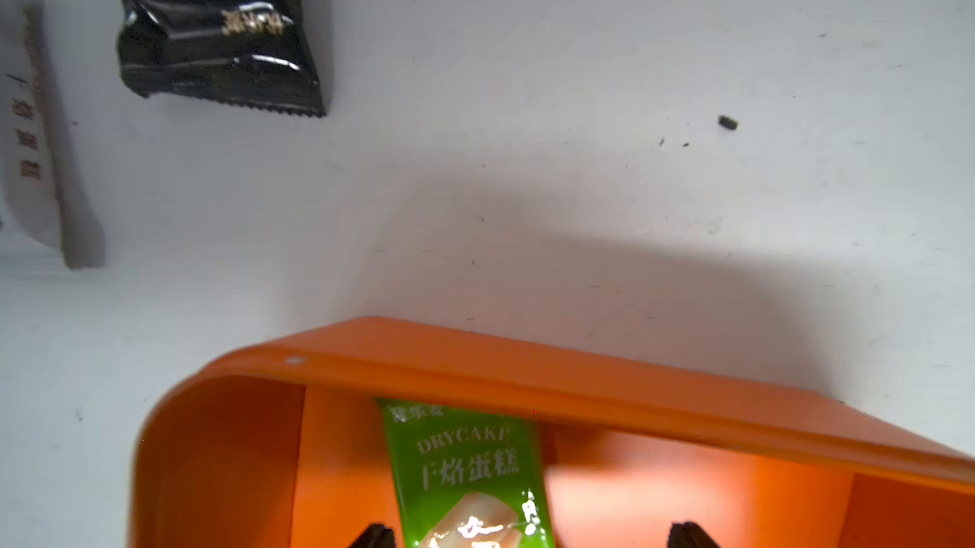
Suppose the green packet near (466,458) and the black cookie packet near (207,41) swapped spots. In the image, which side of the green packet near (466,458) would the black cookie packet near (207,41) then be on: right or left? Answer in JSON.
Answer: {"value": "right"}
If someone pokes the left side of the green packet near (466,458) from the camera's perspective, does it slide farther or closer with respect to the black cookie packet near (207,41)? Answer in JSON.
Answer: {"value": "farther"}
